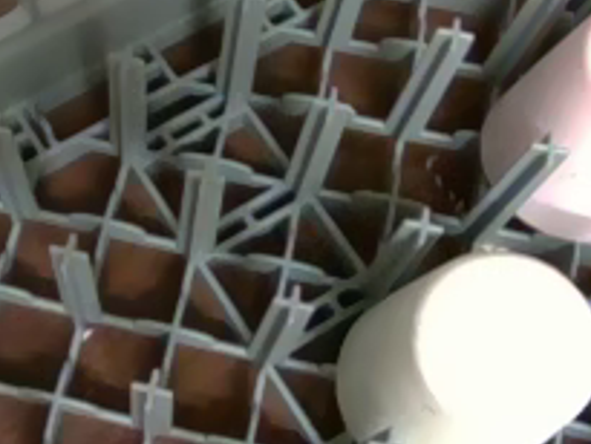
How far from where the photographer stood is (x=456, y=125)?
1.425ft

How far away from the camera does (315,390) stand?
1.240 feet

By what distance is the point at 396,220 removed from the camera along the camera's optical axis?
1.326 feet

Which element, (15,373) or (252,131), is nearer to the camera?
(15,373)

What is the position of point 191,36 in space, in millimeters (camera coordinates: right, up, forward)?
(-50, 87, 440)

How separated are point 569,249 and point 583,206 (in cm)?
3.2

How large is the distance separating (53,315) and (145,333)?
0.039 m

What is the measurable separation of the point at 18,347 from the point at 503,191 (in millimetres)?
201

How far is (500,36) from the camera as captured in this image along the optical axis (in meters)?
0.445

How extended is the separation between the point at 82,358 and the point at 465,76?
0.212m

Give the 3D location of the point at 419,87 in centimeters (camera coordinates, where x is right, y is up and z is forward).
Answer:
(4.8, 5.4, 39.1)

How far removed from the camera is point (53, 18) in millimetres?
372

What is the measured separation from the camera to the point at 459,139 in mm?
427

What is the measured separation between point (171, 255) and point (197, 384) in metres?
0.056

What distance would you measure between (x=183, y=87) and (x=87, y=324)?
0.114 metres

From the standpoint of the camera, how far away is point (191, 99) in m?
0.419

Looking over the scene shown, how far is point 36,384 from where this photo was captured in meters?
0.370

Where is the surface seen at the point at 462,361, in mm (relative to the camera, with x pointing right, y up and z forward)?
(48, -42, 291)

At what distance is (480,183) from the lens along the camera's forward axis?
1.386 ft
